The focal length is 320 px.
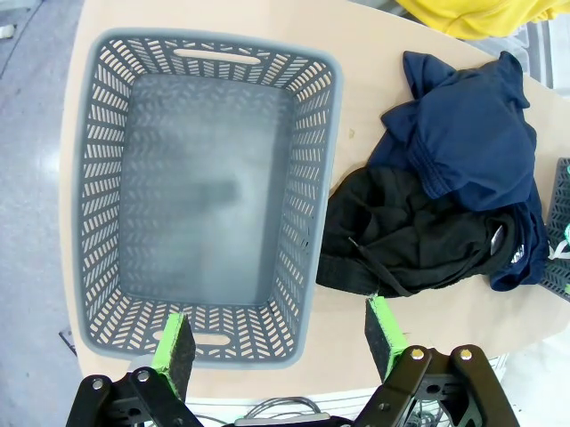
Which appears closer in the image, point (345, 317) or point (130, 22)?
point (130, 22)

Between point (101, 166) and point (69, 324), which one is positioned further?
point (69, 324)

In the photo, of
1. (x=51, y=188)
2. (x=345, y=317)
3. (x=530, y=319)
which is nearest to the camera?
(x=345, y=317)

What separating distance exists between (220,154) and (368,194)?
0.188m

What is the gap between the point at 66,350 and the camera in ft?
4.048

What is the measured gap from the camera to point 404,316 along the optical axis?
477 millimetres

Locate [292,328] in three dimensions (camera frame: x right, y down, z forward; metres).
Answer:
(0.008, 0.116, 0.318)

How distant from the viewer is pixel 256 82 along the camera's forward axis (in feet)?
1.169

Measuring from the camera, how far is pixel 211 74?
336 millimetres

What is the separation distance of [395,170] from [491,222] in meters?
0.157

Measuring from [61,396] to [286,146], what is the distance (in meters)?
1.874

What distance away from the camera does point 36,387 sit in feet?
4.033

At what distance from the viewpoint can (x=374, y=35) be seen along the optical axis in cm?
38.1

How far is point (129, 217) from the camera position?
1.190ft

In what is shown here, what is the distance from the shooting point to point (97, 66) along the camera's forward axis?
228 millimetres

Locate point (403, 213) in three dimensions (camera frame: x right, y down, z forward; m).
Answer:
(0.147, -0.004, 0.382)

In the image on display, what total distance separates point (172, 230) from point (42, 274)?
126.4cm

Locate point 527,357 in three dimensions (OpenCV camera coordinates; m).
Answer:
(1.500, 0.869, 1.438)

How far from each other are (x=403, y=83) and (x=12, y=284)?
5.668ft

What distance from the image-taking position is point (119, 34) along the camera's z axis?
0.216m

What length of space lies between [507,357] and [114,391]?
112.2 centimetres

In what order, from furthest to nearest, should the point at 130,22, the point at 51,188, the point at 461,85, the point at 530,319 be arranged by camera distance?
the point at 51,188
the point at 530,319
the point at 461,85
the point at 130,22
